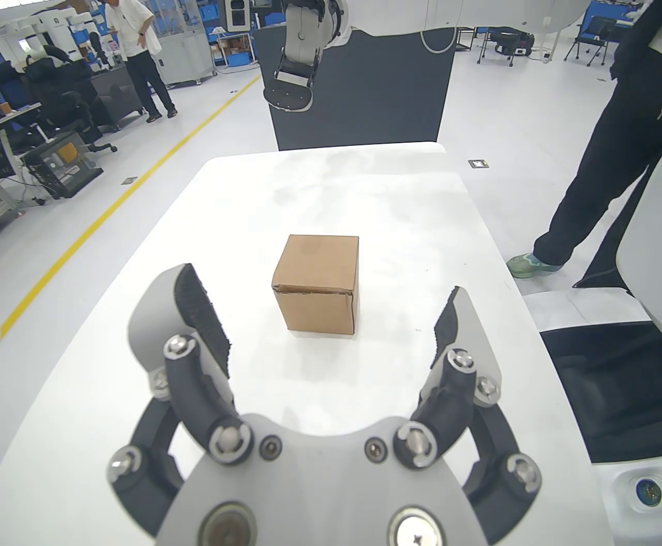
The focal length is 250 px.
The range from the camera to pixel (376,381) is 0.25 meters.
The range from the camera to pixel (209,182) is 0.57 meters.
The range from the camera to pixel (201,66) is 4.67 meters.
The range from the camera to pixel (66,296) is 1.30 meters.
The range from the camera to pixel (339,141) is 1.14 meters.
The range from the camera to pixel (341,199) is 0.47 meters.
